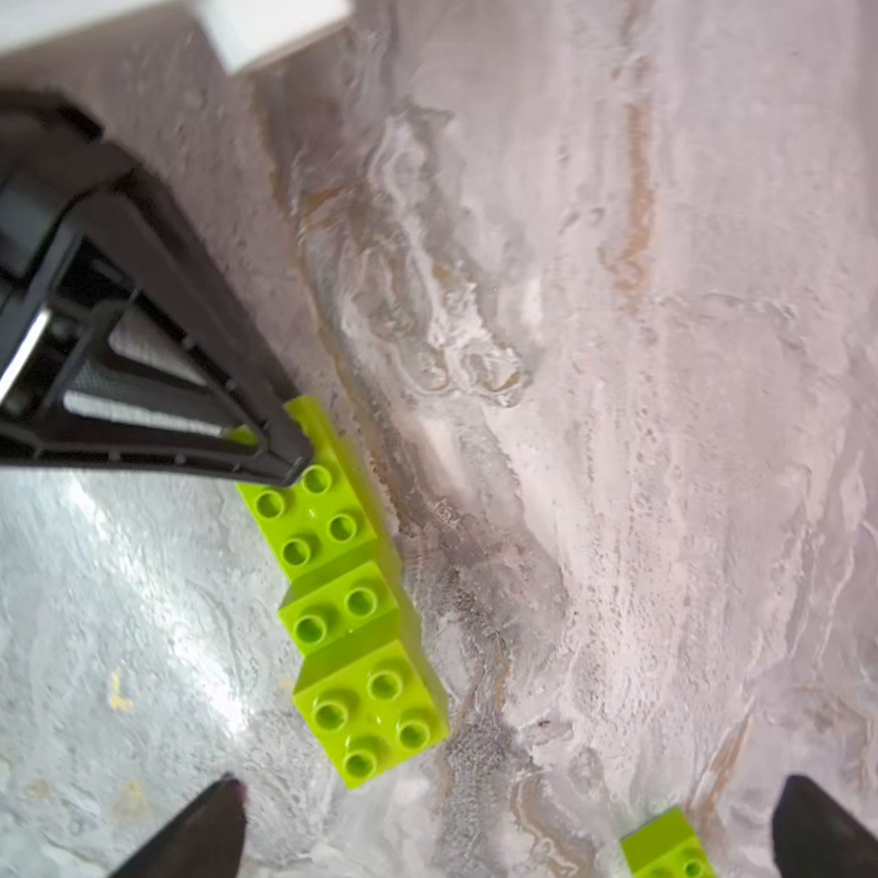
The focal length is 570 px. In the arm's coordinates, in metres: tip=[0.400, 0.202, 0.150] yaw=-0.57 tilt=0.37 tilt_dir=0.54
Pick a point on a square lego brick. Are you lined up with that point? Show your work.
Square lego brick: pixel (372, 700)
Spot straight below the gripper: (444, 571)
Gap right in the image ≈ -0.025 m
Gap up in the image ≈ -0.013 m
Image right, in the arm's axes = (cos(yaw), sin(yaw)) = (cos(-0.57), sin(-0.57)) = (0.842, -0.540)
Image up, in the arm's axes = (-sin(yaw), cos(yaw)) = (0.540, 0.842)
Move = gap right × image right + gap up × image up = -0.025 × (0.842, -0.540) + (-0.013) × (0.540, 0.842) = (-0.028, 0.003) m
Goal = tip + move = (0.400, 0.202) + (-0.028, 0.003) = (0.372, 0.205) m
Length of the move = √((-0.028)² + 0.003²) = 0.028 m
Lined up (within 0.02 m)? 0.028 ≥ 0.02, so no
